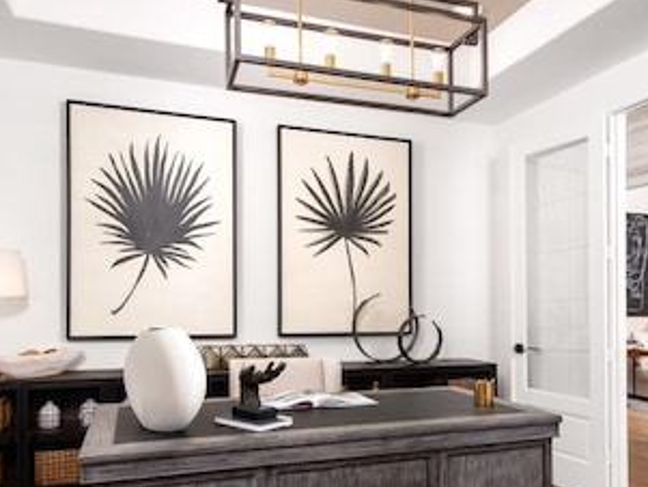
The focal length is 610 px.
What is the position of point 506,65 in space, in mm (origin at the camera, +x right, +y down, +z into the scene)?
(1110, -1047, 3782)

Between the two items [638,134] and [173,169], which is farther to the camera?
[638,134]

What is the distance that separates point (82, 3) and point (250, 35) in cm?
87

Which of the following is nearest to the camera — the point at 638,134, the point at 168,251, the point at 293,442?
the point at 293,442

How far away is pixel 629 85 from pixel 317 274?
2.18m

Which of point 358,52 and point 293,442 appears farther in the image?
point 358,52

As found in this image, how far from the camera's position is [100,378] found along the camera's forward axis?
10.9 ft

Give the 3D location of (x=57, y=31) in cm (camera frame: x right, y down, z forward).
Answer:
(-139, -109, 339)

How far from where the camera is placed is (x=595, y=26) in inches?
126

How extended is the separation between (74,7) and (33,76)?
2.09 feet

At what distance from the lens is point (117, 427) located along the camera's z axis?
1.88 metres

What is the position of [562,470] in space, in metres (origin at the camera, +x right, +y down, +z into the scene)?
(1.51, 1.44, 3.65)

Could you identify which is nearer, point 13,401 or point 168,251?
point 13,401

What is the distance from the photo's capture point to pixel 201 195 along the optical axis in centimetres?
395

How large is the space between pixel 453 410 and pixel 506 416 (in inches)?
7.9

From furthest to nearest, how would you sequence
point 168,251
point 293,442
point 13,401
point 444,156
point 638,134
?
1. point 638,134
2. point 444,156
3. point 168,251
4. point 13,401
5. point 293,442

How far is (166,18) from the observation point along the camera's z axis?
139 inches

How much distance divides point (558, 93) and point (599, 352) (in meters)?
1.75

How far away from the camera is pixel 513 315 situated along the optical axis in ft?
13.5

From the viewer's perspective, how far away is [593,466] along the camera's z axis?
3404 millimetres

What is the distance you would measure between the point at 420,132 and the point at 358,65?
754 mm

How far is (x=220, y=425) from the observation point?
6.16 feet

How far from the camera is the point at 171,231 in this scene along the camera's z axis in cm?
388
